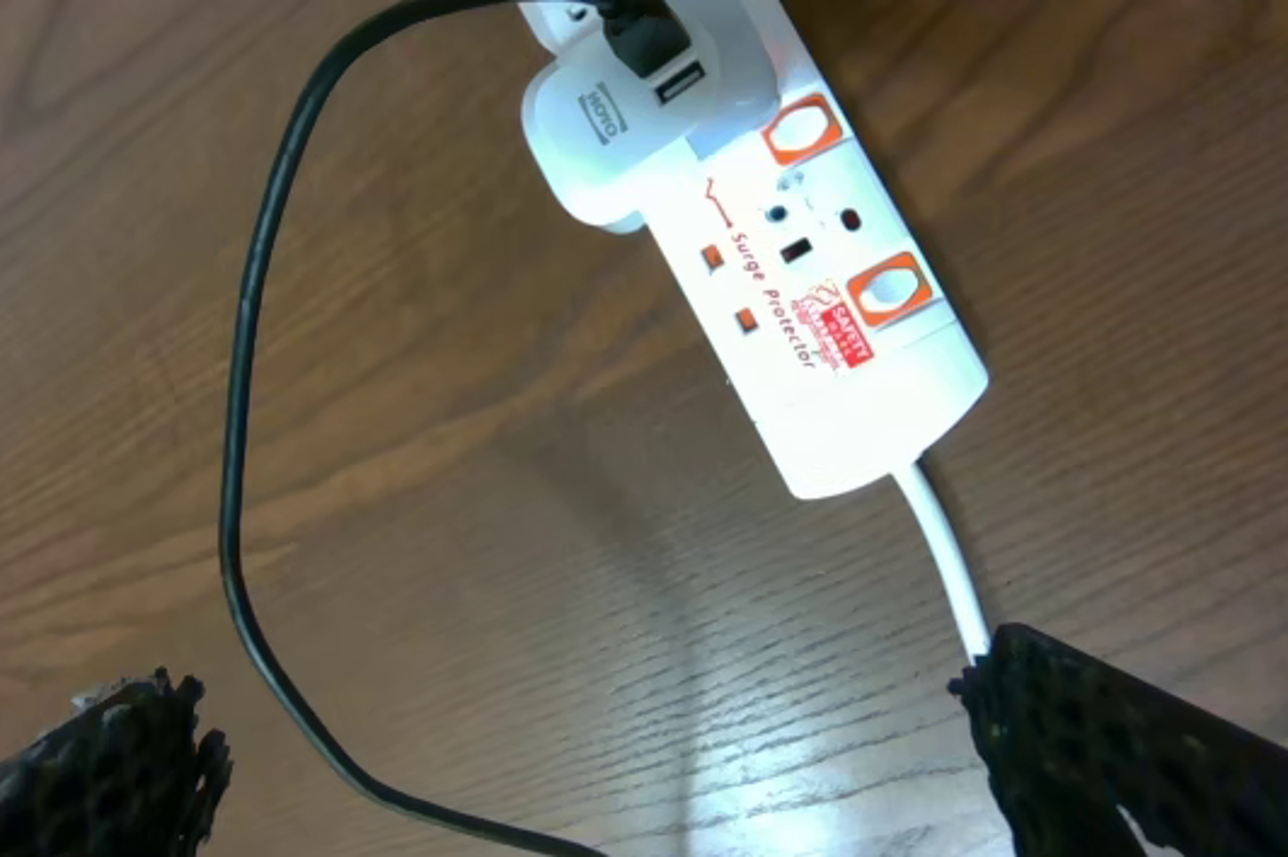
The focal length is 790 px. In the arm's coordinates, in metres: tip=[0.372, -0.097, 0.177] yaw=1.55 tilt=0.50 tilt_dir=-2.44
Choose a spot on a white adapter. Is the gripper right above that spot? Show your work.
White adapter: pixel (703, 148)
Spot straight below the gripper: (743, 505)
Offset right in the image ≈ -0.006 m
Offset up in the image ≈ 0.104 m
Image right, in the arm's axes = (cos(yaw), sin(yaw)) = (cos(1.55), sin(1.55)) = (0.021, 1.000)
Image up, in the arm's axes = (-sin(yaw), cos(yaw)) = (-1.000, 0.021)
Move = offset right × image right + offset up × image up = -0.006 × (0.021, 1.000) + 0.104 × (-1.000, 0.021) = (-0.104, -0.004) m
Goal = tip + move = (0.372, -0.097) + (-0.104, -0.004) = (0.268, -0.101) m
Length of the move = √((-0.104)² + (-0.004)²) = 0.104 m
Lined up (within 0.02 m)? 0.104 ≥ 0.02, so no
